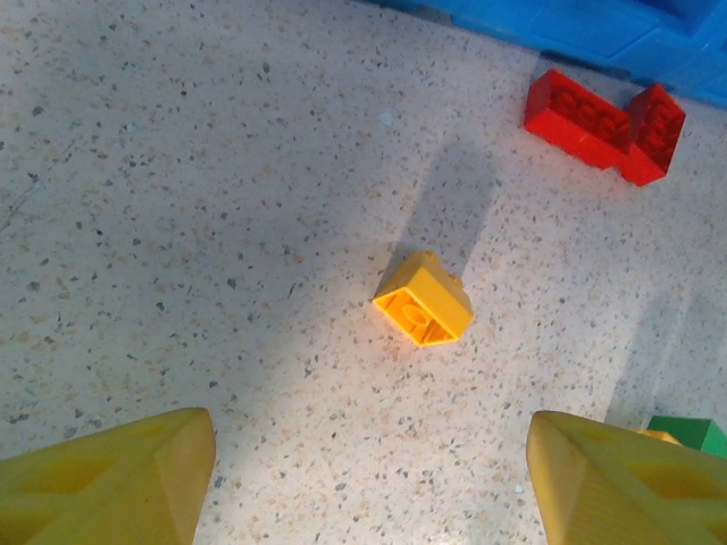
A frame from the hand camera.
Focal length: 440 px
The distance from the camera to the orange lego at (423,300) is 18.3 cm.
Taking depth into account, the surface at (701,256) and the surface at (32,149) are 38.7 cm apart.
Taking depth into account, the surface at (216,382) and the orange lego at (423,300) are 8.7 cm apart.
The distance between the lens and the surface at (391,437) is 18.9 cm.
